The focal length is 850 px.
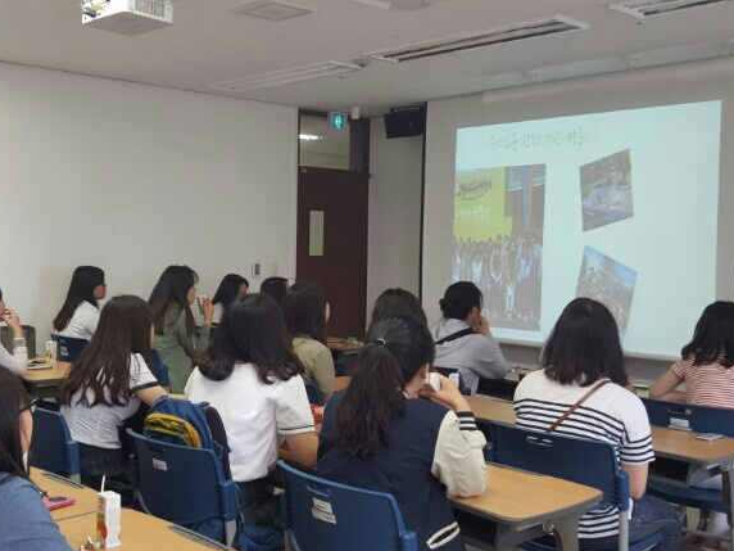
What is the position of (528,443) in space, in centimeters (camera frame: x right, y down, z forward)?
(59, 62, 320)

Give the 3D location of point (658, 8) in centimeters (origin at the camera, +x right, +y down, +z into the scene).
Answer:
(159, -147, 489)

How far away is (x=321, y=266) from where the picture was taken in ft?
28.4

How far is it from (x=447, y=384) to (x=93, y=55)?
13.7ft

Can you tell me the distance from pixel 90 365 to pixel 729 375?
9.55ft

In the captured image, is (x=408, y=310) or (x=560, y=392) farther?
(x=408, y=310)

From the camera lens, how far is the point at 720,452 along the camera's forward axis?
11.2 ft

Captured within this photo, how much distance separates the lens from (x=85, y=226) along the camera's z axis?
672 cm

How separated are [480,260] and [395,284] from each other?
4.62ft

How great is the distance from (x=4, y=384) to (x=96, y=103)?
215 inches

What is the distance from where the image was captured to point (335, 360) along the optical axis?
22.0ft

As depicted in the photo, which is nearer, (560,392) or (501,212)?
(560,392)

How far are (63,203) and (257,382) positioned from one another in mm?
4071

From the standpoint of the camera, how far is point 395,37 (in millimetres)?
5452

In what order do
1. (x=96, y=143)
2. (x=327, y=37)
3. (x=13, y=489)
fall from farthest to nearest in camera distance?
(x=96, y=143) > (x=327, y=37) > (x=13, y=489)

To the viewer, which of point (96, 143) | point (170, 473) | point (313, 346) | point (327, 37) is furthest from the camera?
point (96, 143)

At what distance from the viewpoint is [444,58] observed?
20.0 ft

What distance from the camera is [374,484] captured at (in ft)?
7.85

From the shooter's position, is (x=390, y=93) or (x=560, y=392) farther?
(x=390, y=93)

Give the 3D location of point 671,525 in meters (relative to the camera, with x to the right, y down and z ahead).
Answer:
(1.15, 0.95, 3.37)

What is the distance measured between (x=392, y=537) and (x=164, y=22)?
2912mm

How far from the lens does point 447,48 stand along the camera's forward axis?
578 cm

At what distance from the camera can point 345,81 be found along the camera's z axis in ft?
22.7
